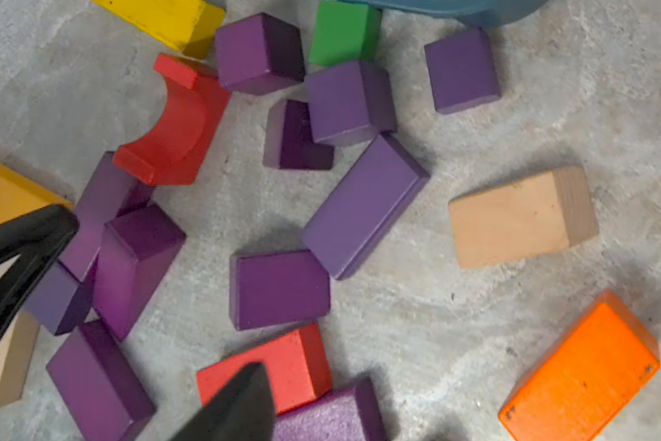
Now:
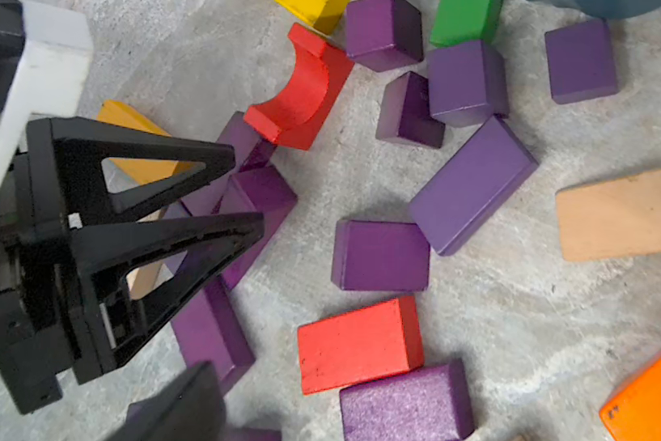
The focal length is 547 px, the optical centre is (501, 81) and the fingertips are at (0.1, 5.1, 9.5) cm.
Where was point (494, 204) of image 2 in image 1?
[389, 221]
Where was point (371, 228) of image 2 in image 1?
[264, 261]
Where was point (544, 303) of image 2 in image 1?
[445, 312]
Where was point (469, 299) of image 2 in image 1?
[372, 318]
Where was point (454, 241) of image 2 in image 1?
[351, 263]
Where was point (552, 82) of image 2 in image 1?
[435, 95]
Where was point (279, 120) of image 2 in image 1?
[154, 159]
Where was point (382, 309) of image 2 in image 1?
[285, 340]
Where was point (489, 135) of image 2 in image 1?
[378, 153]
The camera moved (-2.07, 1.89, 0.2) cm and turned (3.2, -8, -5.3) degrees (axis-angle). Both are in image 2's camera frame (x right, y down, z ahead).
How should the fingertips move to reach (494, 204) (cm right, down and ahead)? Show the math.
Match in image 1: (389, 221)
Lens distortion: small
With the camera's turn undone = (389, 221) rotated by (-3.2, 8, 5.3) degrees = (452, 243)
Disparity in x = 452 - 494 = -42 px
Pixels from centre = 452 - 501 = -49 px
Depth = (focal length · move right - pixels from centre · move ahead) / disparity = (547 · (-2.07) - (-49) · 0.2) / (-42) = (-1132.29 - (-9.8)) / (-42) = -1122.49 / (-42) = 26.7 cm
Right of the camera ≈ -0.3 cm
Down from the camera ≈ 5.6 cm
From the fingertips = (right, down, depth) - fingertips = (-0.3, 5.6, 26.7) - (0.1, 5.1, 9.5) = (-0.4, 0.5, 17.2) cm
Would closing now pinch that exact spot? no
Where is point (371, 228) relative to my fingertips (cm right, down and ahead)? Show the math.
Match in image 1: (264, 261)
Lens distortion: small
With the camera's turn undone = (264, 261) rotated by (-3.2, 8, 5.3) degrees = (330, 267)
Disparity in x = 330 - 371 = -41 px
Pixels from centre = 330 - 501 = -171 px
Depth = (focal length · move right - pixels from centre · move ahead) / disparity = (547 · (-2.07) - (-171) · 0.2) / (-41) = (-1132.29 - (-34.2)) / (-41) = -1098.09 / (-41) = 26.8 cm
Right of the camera ≈ -6.4 cm
Down from the camera ≈ 6.7 cm
From the fingertips = (right, down, depth) - fingertips = (-6.4, 6.7, 26.8) - (0.1, 5.1, 9.5) = (-6.5, 1.6, 17.3) cm
Would closing now pinch that exact spot? no
